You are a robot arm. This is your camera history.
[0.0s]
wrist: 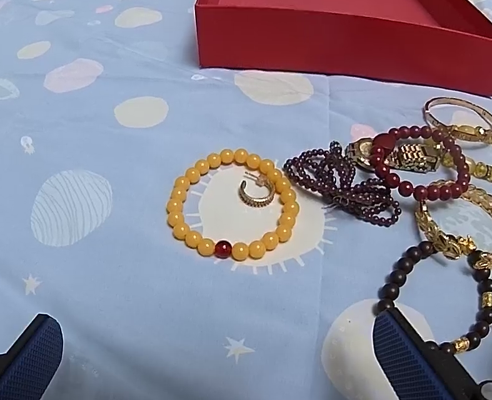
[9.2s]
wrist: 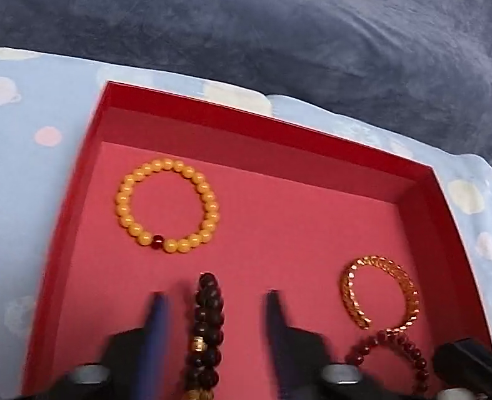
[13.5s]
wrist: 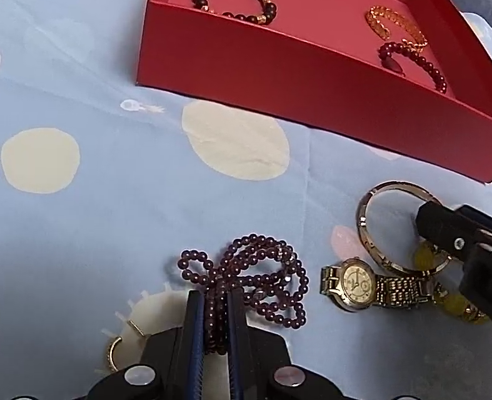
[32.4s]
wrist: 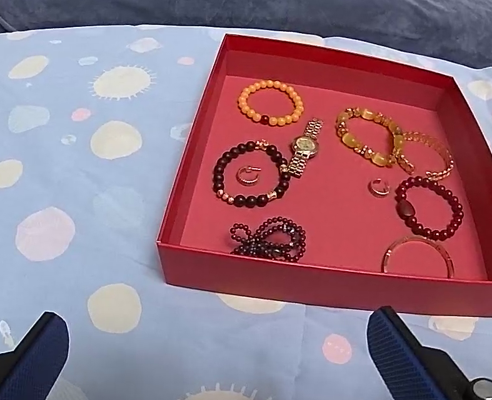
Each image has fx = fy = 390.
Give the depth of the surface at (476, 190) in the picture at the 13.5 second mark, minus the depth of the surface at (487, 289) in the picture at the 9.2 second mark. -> -5.9 centimetres
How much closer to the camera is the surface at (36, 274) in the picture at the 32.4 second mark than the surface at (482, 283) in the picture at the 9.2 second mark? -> 5.7 centimetres
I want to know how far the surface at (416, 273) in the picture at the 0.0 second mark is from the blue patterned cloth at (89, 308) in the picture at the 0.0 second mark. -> 14.5 centimetres
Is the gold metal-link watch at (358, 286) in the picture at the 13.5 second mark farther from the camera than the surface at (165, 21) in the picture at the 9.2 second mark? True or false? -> false
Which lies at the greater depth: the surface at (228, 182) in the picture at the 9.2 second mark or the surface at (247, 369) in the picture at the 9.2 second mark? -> the surface at (228, 182) in the picture at the 9.2 second mark
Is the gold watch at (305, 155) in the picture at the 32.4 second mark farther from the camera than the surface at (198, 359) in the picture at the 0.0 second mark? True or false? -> true
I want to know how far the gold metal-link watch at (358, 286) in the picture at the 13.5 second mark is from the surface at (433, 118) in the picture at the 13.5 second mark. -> 10.0 centimetres
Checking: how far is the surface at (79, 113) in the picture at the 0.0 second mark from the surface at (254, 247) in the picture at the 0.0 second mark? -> 15.0 centimetres
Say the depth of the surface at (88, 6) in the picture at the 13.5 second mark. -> 19.8 centimetres
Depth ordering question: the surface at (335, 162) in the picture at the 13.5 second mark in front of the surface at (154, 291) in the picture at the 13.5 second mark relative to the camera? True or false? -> false
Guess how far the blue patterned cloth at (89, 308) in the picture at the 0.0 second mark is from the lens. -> 14.8 centimetres
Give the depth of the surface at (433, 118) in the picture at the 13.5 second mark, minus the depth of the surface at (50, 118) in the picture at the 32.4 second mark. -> -14.5 centimetres
